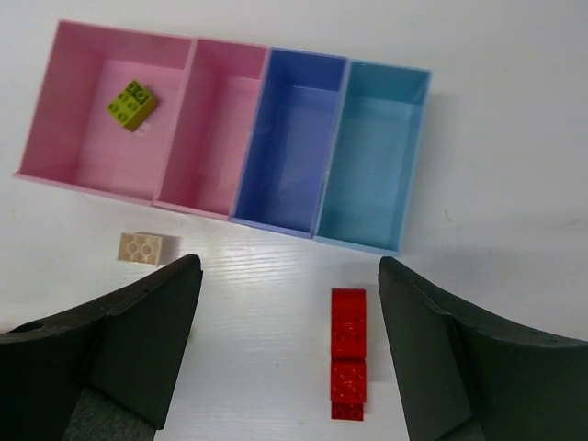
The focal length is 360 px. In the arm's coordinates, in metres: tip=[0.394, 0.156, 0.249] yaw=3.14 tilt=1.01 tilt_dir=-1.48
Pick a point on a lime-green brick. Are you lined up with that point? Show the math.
Lime-green brick: at (135, 103)
Where the gripper would land, going straight down: (328, 266)
Offset right in the image ≈ -0.209 m
Offset up in the image ≈ 0.178 m
Image right, in the arm's axes = (cos(yaw), sin(yaw)) = (cos(3.14), sin(3.14)) = (-1.000, 0.002)
Image up, in the arm's axes = (-sin(yaw), cos(yaw)) = (-0.002, -1.000)
Move = offset right × image right + offset up × image up = -0.209 × (-1.000, 0.002) + 0.178 × (-0.002, -1.000) = (0.209, -0.178) m
New position = tip + move = (0.394, 0.156) + (0.209, -0.178) = (0.603, -0.022) m
Length of the move = √(0.209² + (-0.178)²) = 0.275 m
Lined up (within 0.02 m)? 0.275 ≥ 0.02, so no
